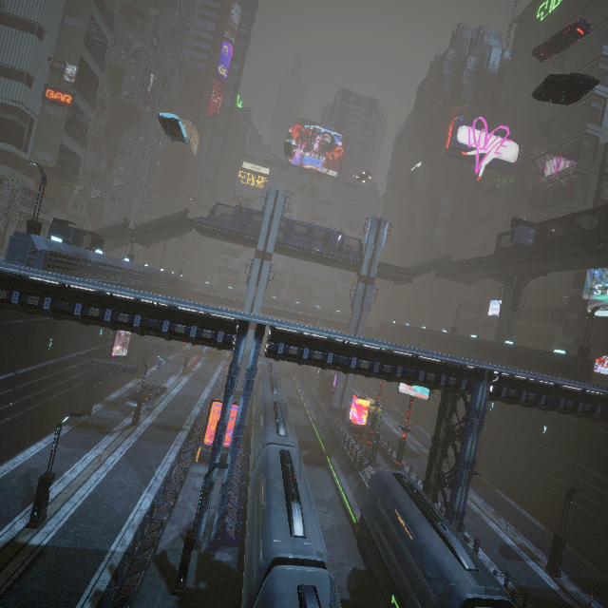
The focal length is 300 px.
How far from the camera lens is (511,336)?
123ft

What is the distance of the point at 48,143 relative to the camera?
130ft

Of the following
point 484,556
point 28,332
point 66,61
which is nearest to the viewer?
point 28,332

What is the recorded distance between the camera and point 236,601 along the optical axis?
13.7 metres

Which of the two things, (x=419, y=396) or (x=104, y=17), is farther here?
(x=104, y=17)

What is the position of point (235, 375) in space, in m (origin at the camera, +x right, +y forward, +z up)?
(-3.52, 15.55, -3.67)

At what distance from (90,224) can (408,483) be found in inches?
2685

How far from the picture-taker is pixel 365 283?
40.7 metres

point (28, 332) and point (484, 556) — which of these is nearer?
point (28, 332)

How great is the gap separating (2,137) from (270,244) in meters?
34.5

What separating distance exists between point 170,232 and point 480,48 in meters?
89.2

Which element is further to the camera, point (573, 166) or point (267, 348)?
point (573, 166)

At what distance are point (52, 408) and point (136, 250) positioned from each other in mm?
48625

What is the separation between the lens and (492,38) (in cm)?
7756

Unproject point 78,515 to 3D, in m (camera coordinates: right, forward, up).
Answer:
(-11.93, 16.08, -11.18)

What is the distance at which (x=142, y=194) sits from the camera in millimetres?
63281

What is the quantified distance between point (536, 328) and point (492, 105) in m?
58.5

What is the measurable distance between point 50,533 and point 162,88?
2839 inches

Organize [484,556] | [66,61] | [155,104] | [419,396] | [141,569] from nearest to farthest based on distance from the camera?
[141,569]
[484,556]
[419,396]
[66,61]
[155,104]

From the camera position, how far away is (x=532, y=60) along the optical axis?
59.0 m

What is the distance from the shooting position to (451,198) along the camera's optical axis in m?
75.4

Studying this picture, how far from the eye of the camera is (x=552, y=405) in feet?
61.1

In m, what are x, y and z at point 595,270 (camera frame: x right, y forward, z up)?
(33.58, 35.06, 3.89)
